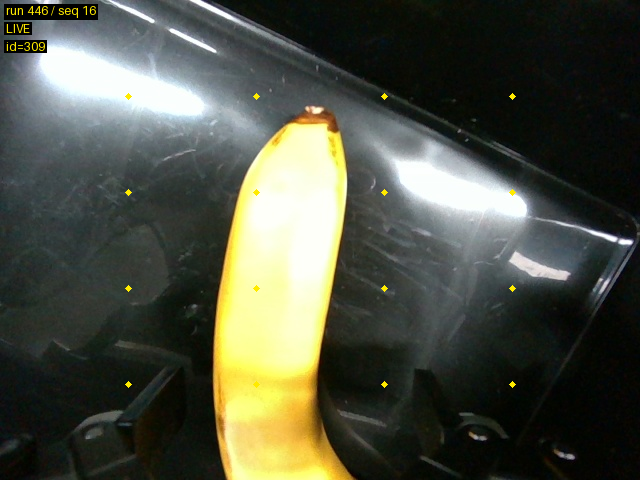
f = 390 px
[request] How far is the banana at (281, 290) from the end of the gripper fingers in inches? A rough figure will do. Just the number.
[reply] 3
